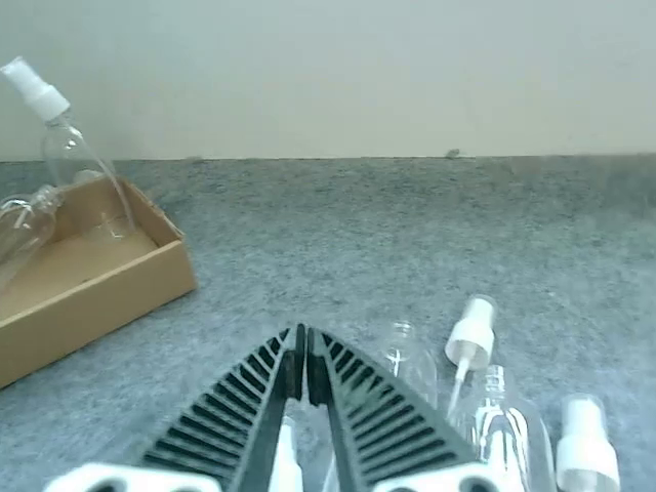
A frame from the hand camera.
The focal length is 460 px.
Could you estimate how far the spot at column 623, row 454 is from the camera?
Around 20.3 centimetres
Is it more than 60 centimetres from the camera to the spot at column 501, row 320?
No
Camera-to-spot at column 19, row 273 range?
Around 35.4 centimetres
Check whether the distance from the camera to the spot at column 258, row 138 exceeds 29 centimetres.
Yes
